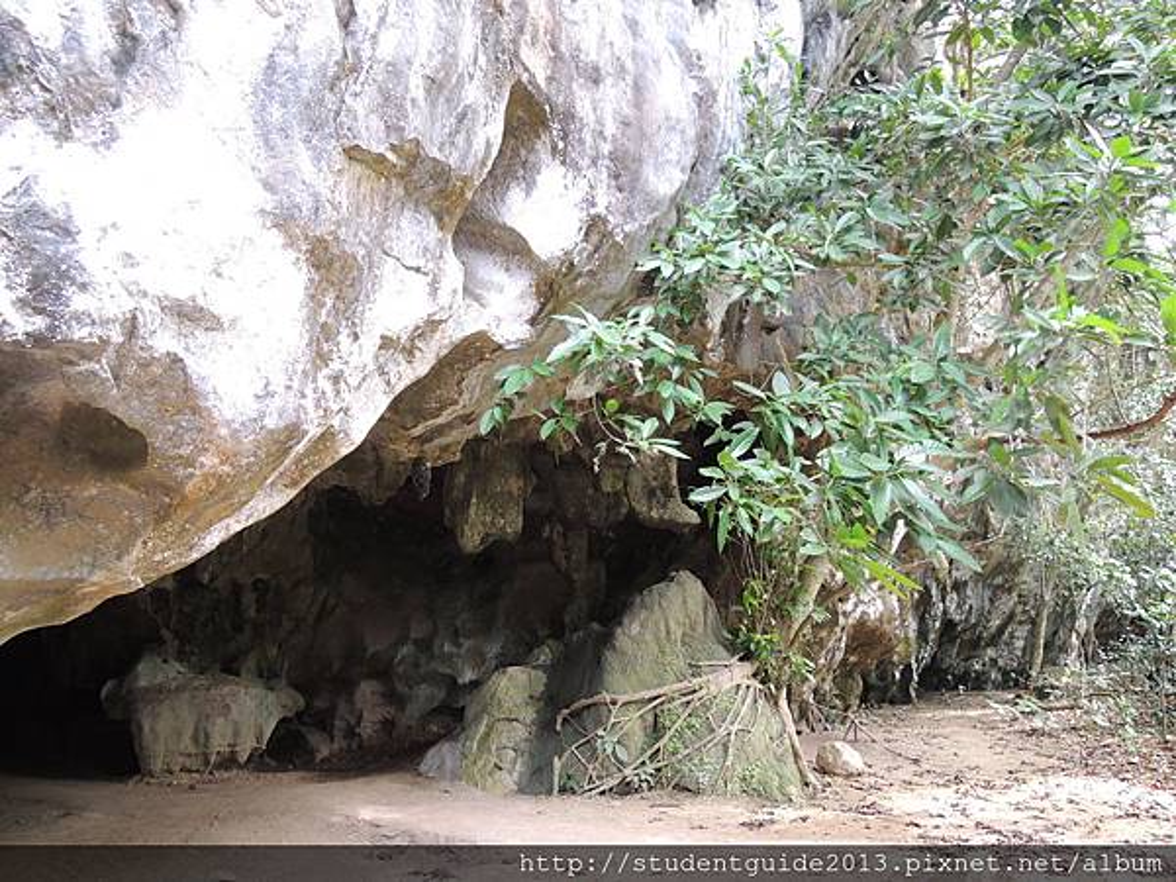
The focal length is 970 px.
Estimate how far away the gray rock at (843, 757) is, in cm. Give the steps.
Endpoints: (814, 763), (865, 763)
Real size: about 39.2 cm
Size in the image = 865 - 814 = 51 px
Distance = focal length * real size / size in the image = 970 * 39.2 / 51 = 745.6 cm
